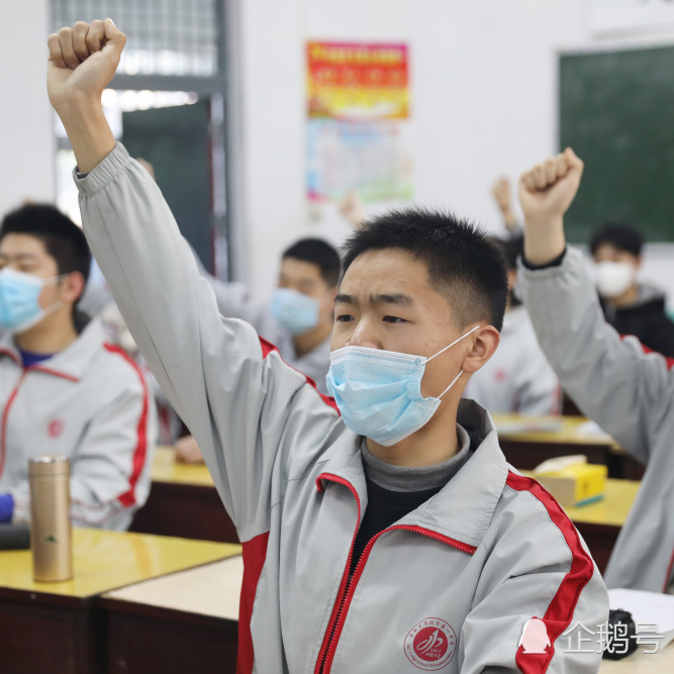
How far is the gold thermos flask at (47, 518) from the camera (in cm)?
186.3
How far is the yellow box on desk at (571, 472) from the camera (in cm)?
254.3
